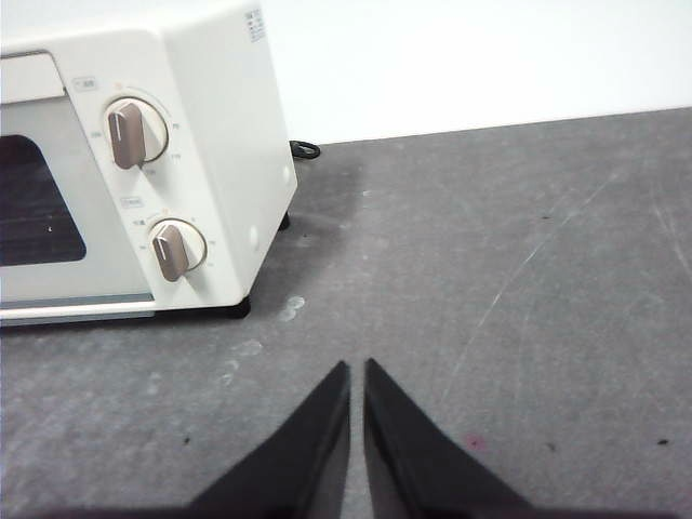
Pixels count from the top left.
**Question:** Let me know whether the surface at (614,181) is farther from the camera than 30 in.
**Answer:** No.

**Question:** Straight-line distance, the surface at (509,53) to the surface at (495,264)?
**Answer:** Approximately 14.5 in.

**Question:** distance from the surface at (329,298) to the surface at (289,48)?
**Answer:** Approximately 16.0 in.

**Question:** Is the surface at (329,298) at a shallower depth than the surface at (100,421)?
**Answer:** No.

